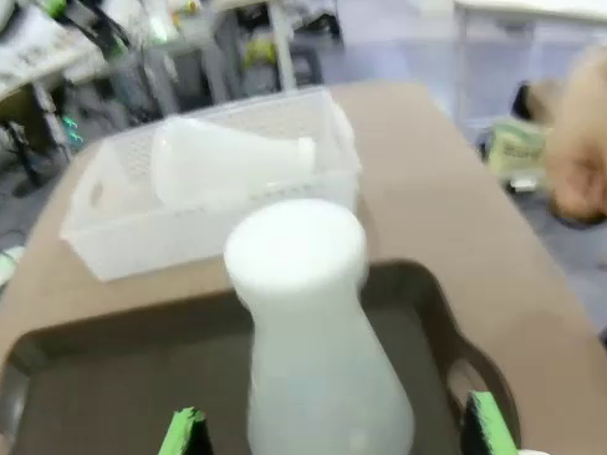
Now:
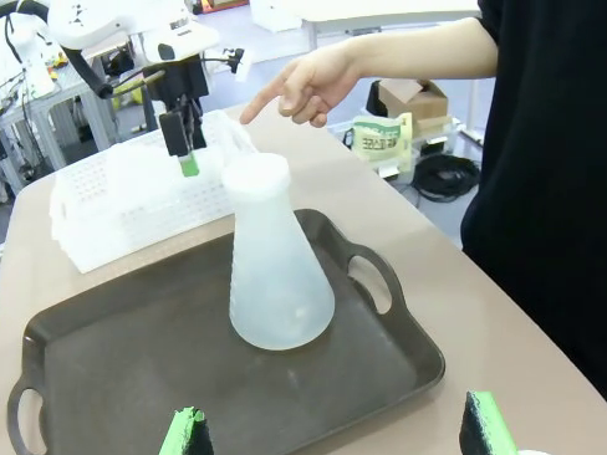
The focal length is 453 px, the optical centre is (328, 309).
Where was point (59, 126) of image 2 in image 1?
[180, 75]
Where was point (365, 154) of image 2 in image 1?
[502, 160]
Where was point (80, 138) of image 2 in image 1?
[202, 90]
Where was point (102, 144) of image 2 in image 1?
[220, 100]
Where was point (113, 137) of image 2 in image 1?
[235, 92]
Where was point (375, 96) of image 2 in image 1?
[520, 99]
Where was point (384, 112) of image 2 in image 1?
[530, 118]
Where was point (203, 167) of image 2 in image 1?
[286, 165]
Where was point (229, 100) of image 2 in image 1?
[366, 75]
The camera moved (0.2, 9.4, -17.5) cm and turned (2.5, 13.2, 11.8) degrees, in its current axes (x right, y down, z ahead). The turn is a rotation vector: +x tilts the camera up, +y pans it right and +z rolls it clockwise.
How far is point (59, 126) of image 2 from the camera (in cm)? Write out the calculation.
Same point in image 1: (180, 75)
Lens distortion: too large to triangulate
Estimated depth ≈ 225.6 cm
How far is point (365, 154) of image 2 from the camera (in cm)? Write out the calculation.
Same point in image 1: (502, 160)
Lens distortion: too large to triangulate
Estimated depth ≈ 201.0 cm
